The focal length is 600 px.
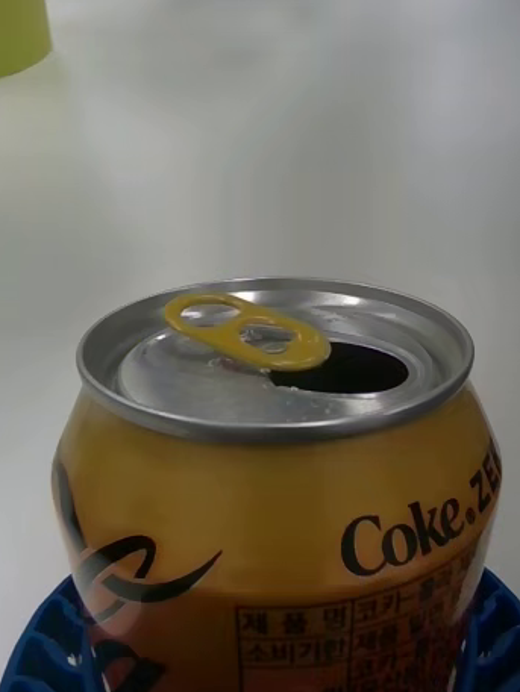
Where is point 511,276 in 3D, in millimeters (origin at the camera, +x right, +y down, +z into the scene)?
(132, -37, 308)

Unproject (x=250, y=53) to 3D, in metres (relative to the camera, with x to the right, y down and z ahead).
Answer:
(-0.008, -0.265, 0.549)

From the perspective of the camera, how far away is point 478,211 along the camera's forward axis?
354 mm

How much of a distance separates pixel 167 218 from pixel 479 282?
7.06 inches

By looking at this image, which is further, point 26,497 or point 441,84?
point 441,84

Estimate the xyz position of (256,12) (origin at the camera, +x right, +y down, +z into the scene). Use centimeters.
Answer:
(-0.3, -35.0, 63.7)

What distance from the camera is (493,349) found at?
0.269 m

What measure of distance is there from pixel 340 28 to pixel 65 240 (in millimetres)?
412

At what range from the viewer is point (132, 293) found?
304 millimetres

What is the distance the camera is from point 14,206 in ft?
1.198

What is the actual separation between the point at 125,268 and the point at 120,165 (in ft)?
0.376

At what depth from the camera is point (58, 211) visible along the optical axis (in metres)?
0.361

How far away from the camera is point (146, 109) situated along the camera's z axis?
0.463 meters

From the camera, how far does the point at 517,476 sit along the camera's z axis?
8.63 inches

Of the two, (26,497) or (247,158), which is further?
(247,158)

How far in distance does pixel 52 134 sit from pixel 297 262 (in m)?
0.231

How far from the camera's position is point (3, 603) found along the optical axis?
19.1 centimetres

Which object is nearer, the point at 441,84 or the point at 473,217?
the point at 473,217

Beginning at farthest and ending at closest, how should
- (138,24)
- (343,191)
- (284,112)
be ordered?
(138,24), (284,112), (343,191)

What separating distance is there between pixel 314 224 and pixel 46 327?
0.158 metres

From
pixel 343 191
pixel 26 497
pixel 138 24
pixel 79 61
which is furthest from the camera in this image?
pixel 138 24

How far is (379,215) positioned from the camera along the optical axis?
35.2 cm

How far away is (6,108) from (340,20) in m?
0.350
